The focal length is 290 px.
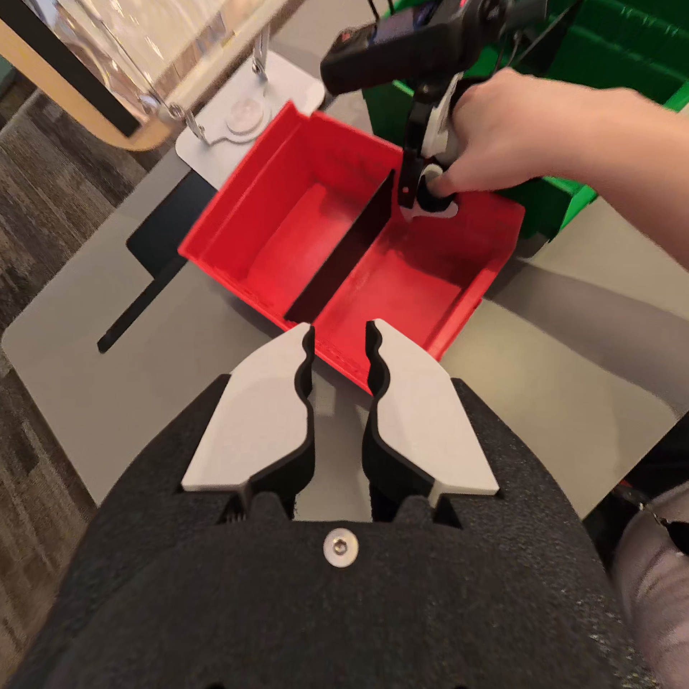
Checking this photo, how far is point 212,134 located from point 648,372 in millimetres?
661

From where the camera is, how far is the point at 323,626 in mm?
41

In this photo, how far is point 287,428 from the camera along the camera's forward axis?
2.97 inches

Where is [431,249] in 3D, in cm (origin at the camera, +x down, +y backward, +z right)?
(-12.0, -36.6, 11.1)

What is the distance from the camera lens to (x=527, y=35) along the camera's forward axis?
32.1cm

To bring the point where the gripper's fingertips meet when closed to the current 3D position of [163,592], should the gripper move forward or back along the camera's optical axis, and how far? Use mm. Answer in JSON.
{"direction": "back", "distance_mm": 100}

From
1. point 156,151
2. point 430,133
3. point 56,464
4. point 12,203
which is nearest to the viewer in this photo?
point 430,133

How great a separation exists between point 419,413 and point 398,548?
3.7 centimetres

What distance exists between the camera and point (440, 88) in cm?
20.3

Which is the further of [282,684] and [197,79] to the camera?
[197,79]

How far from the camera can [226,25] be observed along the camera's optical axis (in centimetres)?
30.0

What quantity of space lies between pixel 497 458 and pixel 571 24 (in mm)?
508

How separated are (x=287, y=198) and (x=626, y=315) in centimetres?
42.9

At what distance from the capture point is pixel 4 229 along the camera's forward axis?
5.342ft

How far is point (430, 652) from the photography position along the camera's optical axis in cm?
3.9

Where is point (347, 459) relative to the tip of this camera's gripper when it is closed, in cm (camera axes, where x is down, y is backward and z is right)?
(14.6, -20.3, 0.5)

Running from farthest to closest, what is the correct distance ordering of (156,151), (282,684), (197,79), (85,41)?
(156,151)
(197,79)
(85,41)
(282,684)

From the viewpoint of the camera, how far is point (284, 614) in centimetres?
4.2

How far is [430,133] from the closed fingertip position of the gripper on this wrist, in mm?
184

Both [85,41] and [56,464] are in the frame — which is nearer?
[85,41]

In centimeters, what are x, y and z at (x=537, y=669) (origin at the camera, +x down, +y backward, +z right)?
(4.2, -3.8, 2.5)

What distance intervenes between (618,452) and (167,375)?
550 mm

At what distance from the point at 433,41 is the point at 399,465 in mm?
252

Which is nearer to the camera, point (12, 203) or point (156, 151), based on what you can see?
point (156, 151)

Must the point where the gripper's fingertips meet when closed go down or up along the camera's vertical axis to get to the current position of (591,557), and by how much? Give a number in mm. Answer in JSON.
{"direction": "down", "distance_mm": 47}

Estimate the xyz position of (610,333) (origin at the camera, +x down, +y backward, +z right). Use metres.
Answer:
(-0.012, -0.314, 0.289)

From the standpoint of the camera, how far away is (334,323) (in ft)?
1.233
